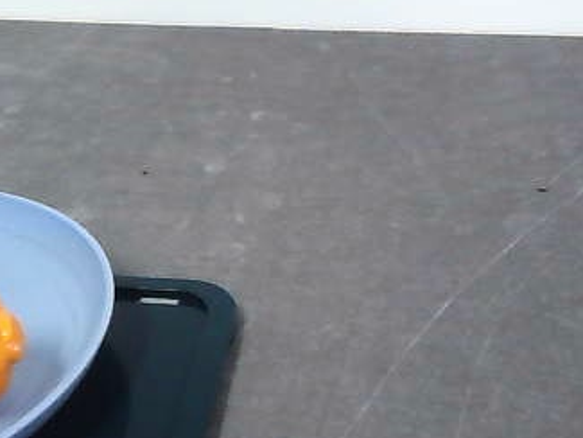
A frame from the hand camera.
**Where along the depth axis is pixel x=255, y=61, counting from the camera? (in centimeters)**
64.8cm

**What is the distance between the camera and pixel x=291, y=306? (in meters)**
0.359m

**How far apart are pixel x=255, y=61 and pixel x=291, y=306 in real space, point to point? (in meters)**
0.333m

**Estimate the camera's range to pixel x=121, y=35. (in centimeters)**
70.0cm

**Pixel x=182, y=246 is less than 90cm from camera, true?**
Yep

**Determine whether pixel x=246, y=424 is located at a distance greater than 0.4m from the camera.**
Nope

